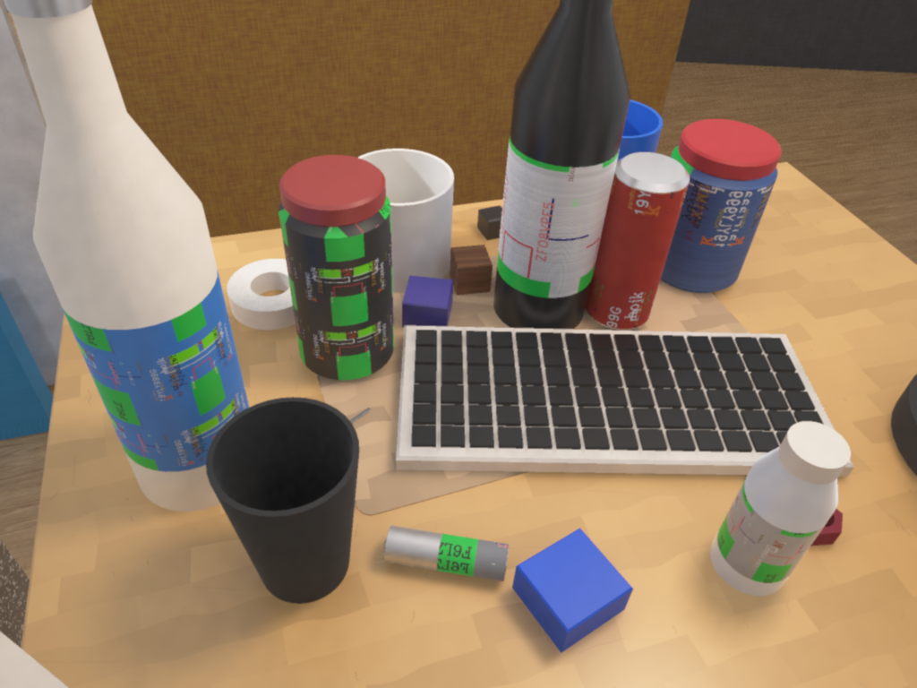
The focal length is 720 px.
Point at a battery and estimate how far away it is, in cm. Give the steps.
Location: (446, 553)
Edges: (384, 543), (506, 562)
Size in pixels = sqrt((506 - 384)^2 + (562 - 543)^2) = 123 px
Real size: about 7.0 cm
Depth = focal length * real size / size in pixels = 720 * 7.0 / 123 = 41.0 cm
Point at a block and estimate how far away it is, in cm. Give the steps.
Location: (570, 589)
Edges: (543, 549), (600, 625)
Size in pixels = sqrt((600 - 543)^2 + (625 - 549)^2) = 95 px
Real size: about 4.9 cm
Depth = focal length * real size / size in pixels = 720 * 4.9 / 95 = 37.1 cm
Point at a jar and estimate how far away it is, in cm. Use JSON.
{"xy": [338, 264], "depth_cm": 45.0}
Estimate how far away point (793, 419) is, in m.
0.495
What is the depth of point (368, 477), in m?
0.466
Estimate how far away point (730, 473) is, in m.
0.476
